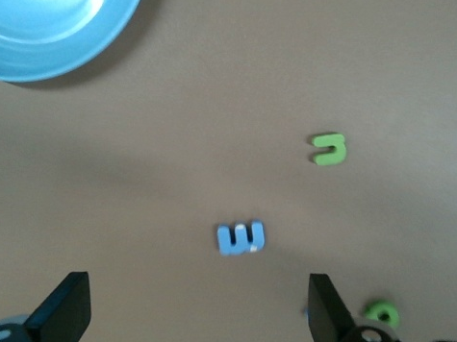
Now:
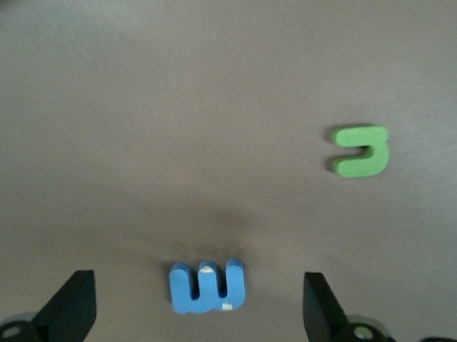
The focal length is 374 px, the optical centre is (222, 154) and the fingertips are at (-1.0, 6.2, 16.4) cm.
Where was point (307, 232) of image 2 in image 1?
[300, 200]
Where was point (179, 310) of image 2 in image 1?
[224, 253]
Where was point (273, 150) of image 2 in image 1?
[276, 151]
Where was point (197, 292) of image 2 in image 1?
[234, 241]
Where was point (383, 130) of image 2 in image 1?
[341, 135]
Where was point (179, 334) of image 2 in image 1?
[224, 269]
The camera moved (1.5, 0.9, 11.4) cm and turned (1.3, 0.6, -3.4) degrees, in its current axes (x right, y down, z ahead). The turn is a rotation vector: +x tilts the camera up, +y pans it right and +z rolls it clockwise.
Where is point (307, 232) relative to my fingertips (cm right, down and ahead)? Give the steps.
In image 1: (300, 200)
Lens distortion: small
With the camera's turn undone = (300, 200) rotated by (-1.3, -0.6, 3.4) degrees = (293, 213)
Disparity in y = 213 − 232 = -19 px
Pixels from centre = 213 − 154 = 59 px
Depth = (focal length × move down − pixels from centre × move ahead) ÷ disparity = (374 × 0.9 − 59 × 11.4) ÷ (-19) = (336.6 − 672.6) ÷ (-19) = -336 ÷ (-19) = 17.7 cm
Right of the camera = (x − centre x) × depth ÷ focal length = (307 − 222) × 17.7 ÷ 374 = 4.0 cm
Down from the camera = (y − centre y) × depth ÷ focal length = (232 − 154) × 17.7 ÷ 374 = 3.7 cm
Offset = (right, down, depth) − fingertips = (4.0, 3.7, 17.7) − (-1.0, 6.2, 16.4) = (5.0, -2.5, 1.3) cm
Would the fingertips close on that exact spot? no
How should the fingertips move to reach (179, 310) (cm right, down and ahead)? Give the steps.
In image 1: (224, 253)
Lens distortion: small
With the camera's turn undone = (224, 253) rotated by (-1.3, -0.6, 3.4) degrees = (214, 262)
Disparity in y = 262 − 310 = -48 px
Pixels from centre = 262 − 154 = 108 px
Depth = (focal length × move down − pixels from centre × move ahead) ÷ disparity = (374 × 0.9 − 108 × 11.4) ÷ (-48) = (336.6 − 1231.2) ÷ (-48) = -894.6 ÷ (-48) = 18.6 cm
Right of the camera ≈ -2.2 cm
Down from the camera ≈ 7.9 cm
Offset = (right, down, depth) − fingertips = (-2.2, 7.9, 18.6) − (-1.0, 6.2, 16.4) = (-1.2, 1.7, 2.2) cm
Would the fingertips close on that exact spot? no
